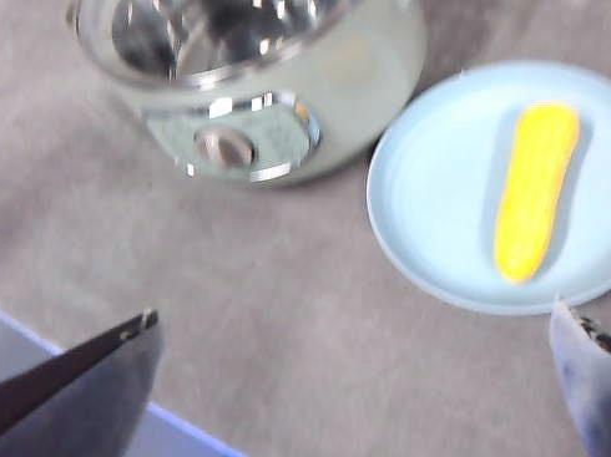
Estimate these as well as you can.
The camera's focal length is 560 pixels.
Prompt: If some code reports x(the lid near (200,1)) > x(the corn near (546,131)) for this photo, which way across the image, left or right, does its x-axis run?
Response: left

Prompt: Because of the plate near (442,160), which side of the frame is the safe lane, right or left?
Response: left

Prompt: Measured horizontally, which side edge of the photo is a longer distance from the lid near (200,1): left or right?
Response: right

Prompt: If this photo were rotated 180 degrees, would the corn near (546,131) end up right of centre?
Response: no

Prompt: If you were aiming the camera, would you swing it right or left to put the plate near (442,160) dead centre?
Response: right

